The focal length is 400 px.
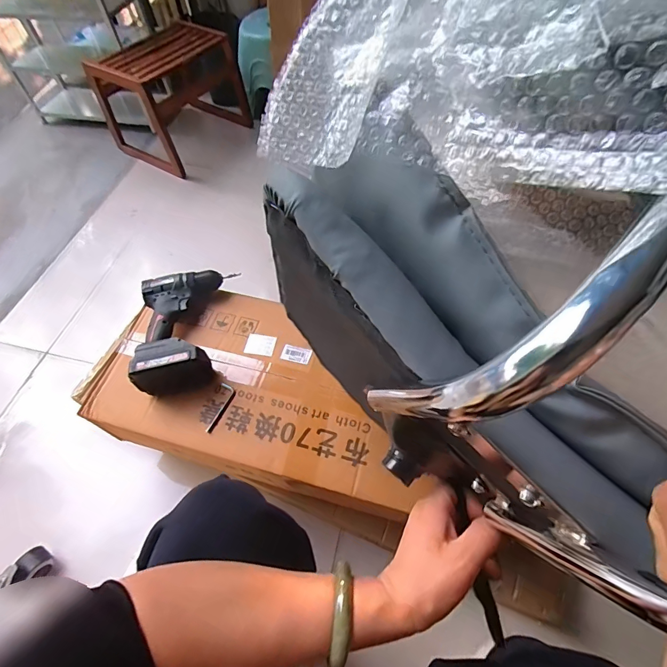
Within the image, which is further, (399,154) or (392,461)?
(392,461)

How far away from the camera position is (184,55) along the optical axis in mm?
1369

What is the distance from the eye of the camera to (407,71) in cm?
18.6

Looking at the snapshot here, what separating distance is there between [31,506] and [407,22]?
122.1cm

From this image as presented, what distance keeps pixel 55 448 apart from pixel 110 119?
1.086 meters

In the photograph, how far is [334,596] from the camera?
11.24 inches

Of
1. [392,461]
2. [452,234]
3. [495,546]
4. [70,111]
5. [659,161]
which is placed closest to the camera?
[659,161]

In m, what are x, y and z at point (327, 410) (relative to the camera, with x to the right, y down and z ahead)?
(-0.009, 0.120, 0.627)

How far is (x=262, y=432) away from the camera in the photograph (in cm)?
62.4

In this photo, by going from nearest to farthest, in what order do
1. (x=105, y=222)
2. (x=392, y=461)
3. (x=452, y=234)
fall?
(x=452, y=234) → (x=392, y=461) → (x=105, y=222)

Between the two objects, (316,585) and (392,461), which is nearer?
(316,585)

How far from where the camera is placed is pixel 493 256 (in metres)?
0.206

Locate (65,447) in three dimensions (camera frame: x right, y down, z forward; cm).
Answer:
(-65.3, 27.8, 97.2)

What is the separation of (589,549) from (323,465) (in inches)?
16.92

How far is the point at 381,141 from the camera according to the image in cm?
19.0

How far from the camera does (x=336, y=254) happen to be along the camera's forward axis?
21.4 centimetres

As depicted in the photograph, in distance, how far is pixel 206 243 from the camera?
151.8 centimetres

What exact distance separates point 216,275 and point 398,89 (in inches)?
24.22

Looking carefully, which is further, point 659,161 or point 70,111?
point 70,111

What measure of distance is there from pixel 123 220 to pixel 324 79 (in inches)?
52.09

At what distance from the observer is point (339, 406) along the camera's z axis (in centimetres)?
62.8

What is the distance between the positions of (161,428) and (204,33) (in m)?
1.397

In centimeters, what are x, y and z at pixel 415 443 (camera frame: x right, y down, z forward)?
(7.2, 9.6, 34.9)
